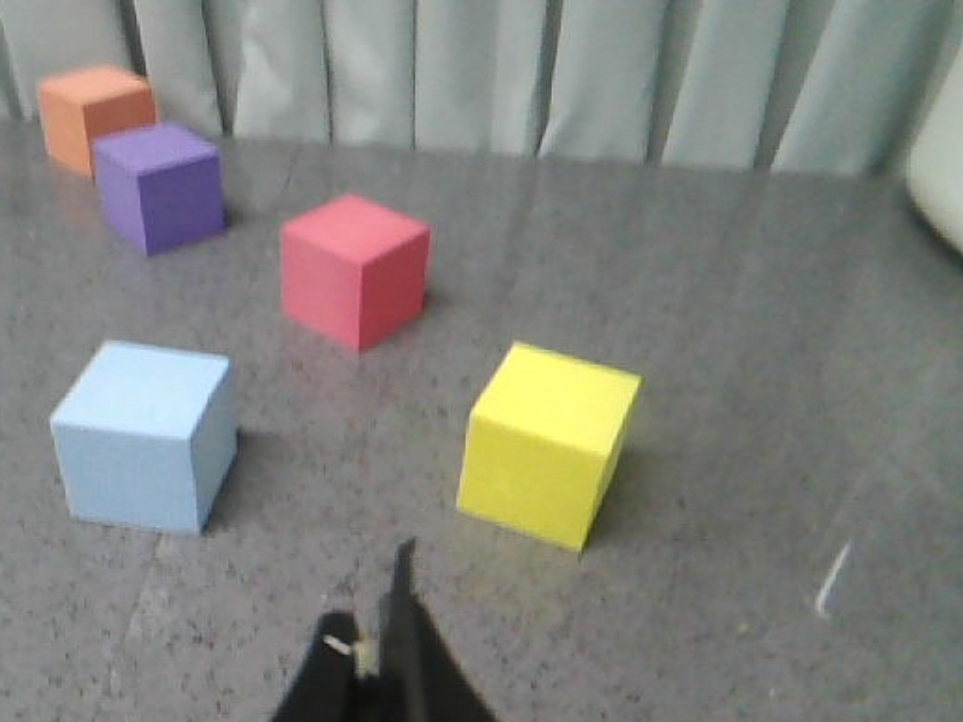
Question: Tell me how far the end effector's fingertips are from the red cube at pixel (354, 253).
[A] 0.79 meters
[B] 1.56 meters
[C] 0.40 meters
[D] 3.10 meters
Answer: C

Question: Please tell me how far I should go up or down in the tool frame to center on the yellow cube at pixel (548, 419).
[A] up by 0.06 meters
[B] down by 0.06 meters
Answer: B

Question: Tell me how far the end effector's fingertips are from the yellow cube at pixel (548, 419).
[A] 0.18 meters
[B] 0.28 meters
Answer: B

